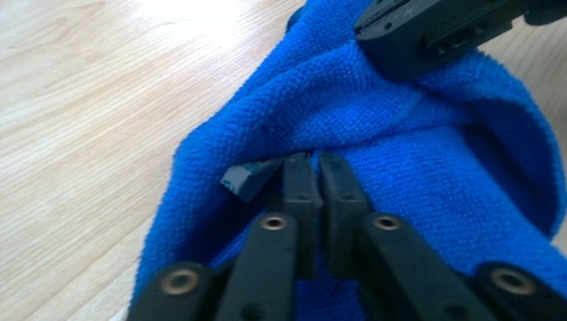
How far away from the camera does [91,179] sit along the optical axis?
5.03 inches

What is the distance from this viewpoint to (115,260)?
111mm

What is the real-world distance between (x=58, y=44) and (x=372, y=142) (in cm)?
19.0

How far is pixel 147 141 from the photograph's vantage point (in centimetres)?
13.8

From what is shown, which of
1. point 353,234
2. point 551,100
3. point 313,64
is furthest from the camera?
point 551,100

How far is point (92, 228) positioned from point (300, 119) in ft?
0.310

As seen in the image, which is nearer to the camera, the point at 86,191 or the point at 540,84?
the point at 86,191

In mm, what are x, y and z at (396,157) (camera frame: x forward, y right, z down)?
(94, 36, -1)

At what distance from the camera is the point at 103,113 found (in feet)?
0.480

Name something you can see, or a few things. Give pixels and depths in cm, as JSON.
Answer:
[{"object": "blue cloth", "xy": [403, 153], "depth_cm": 9.5}]

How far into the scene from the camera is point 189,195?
0.082 meters

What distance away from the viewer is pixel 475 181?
84 millimetres

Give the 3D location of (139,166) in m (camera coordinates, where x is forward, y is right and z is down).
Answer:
(0.131, -0.065, 0.003)

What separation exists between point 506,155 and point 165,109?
154mm

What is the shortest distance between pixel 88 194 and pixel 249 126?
87mm

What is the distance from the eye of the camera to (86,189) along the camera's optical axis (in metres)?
0.126

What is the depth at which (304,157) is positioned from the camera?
0.315ft

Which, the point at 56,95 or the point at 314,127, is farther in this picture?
the point at 56,95
